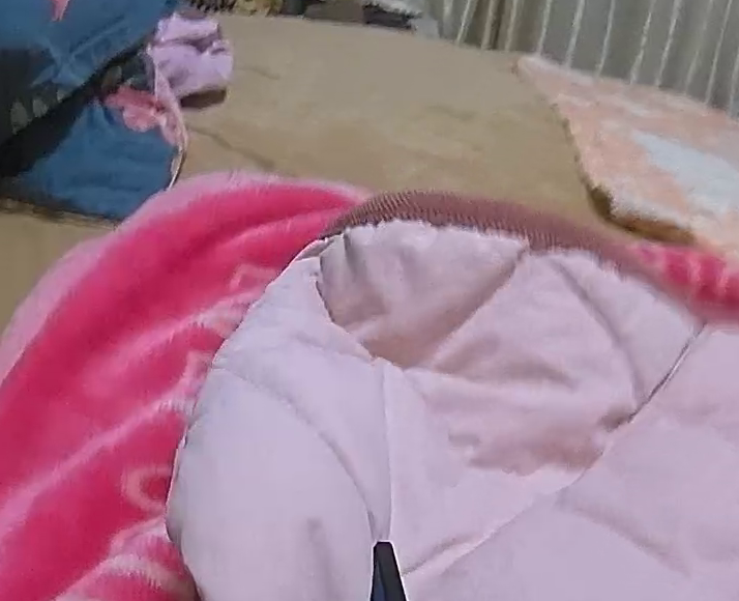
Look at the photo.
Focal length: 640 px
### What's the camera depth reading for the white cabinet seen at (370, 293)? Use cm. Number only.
Not in view

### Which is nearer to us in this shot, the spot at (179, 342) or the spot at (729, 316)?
spot at (179, 342)

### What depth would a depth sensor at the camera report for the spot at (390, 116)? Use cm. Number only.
77.8

